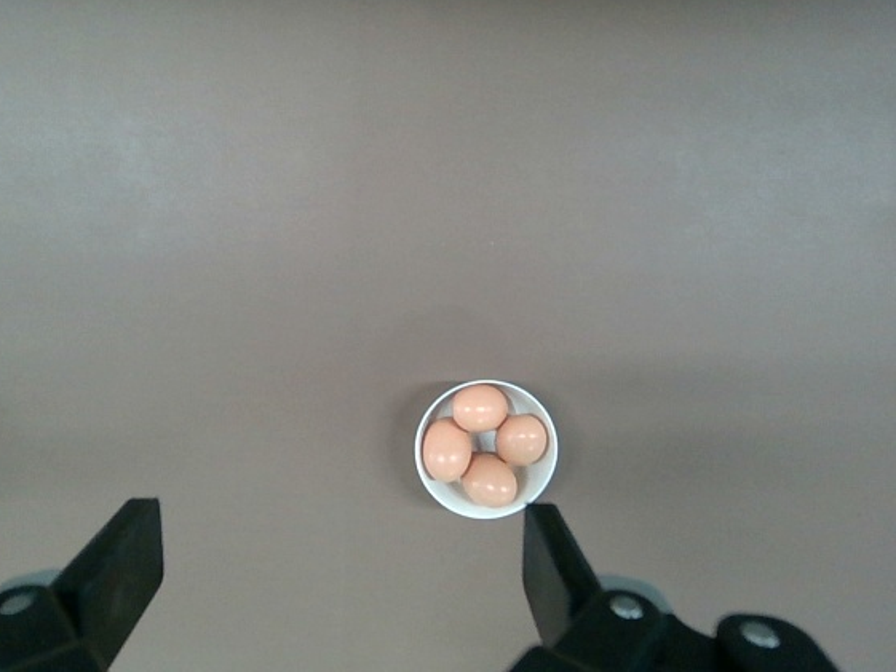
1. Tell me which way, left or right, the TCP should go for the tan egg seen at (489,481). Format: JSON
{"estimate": "right"}
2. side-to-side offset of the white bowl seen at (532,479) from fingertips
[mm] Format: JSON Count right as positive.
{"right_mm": 136}
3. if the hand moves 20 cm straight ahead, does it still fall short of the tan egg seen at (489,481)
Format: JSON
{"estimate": true}
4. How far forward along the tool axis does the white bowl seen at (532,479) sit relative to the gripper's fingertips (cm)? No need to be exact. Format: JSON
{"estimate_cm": 35}
